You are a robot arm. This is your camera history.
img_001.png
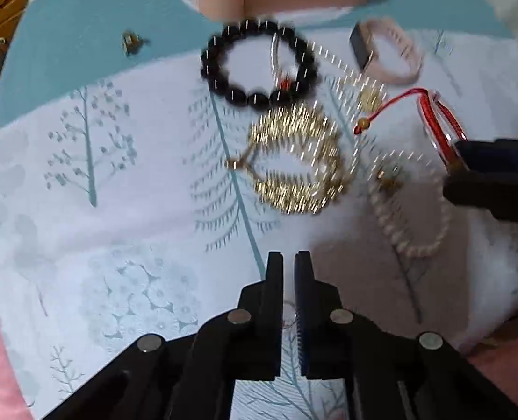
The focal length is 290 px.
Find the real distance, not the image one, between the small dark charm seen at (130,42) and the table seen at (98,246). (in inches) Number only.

6.4

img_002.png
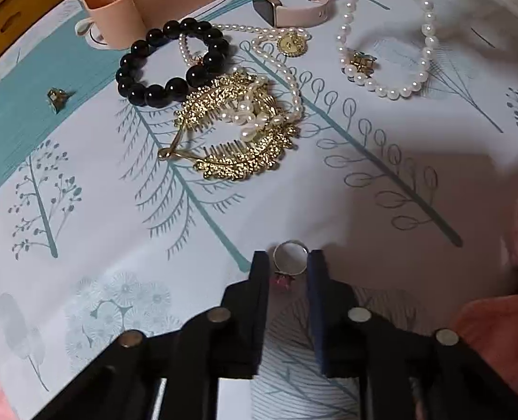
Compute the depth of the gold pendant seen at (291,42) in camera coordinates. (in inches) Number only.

6.8

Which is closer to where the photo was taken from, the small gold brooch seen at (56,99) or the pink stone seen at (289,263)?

pink stone

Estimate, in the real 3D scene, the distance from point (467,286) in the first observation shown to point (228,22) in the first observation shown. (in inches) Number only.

11.3

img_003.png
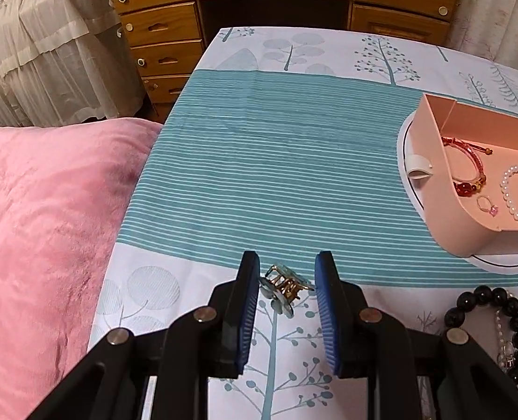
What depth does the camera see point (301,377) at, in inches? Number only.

6.3

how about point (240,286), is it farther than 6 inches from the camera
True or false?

false

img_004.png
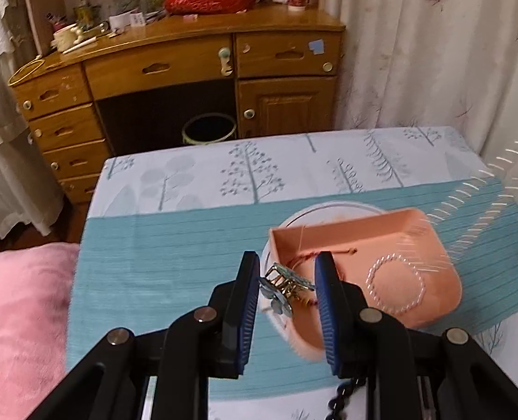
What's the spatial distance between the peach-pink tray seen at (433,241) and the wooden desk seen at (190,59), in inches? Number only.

31.4

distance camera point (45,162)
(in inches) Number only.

39.2

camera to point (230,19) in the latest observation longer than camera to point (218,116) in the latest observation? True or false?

false

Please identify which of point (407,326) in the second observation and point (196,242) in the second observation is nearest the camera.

point (407,326) in the second observation

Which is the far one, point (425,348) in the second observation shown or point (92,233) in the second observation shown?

point (92,233) in the second observation shown

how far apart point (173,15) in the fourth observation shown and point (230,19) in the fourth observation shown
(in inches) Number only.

11.1

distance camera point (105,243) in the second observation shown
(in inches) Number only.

5.8

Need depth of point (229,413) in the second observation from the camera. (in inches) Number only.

4.4

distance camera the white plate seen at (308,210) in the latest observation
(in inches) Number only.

14.0

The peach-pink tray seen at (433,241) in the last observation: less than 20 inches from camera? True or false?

true

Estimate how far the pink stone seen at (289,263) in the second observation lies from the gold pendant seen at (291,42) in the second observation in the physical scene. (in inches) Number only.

5.7

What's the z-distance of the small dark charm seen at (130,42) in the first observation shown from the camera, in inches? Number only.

7.5

